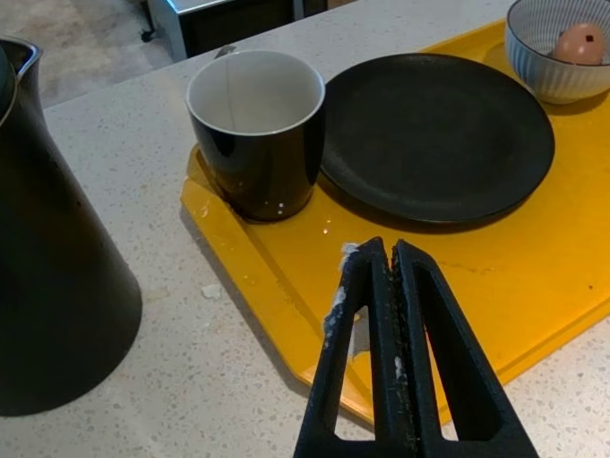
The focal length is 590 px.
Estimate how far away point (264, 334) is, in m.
0.391
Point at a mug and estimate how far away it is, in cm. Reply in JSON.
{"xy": [256, 92], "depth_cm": 41.9}
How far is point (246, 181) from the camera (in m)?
0.393
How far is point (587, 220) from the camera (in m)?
0.449
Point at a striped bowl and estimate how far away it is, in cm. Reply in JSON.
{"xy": [546, 12], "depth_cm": 52.5}
